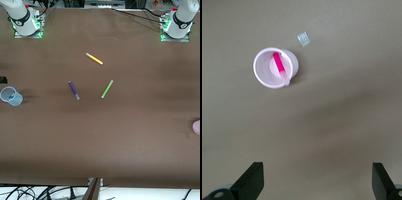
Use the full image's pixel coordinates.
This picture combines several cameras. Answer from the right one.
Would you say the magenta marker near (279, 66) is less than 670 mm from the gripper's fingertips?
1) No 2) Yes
2)
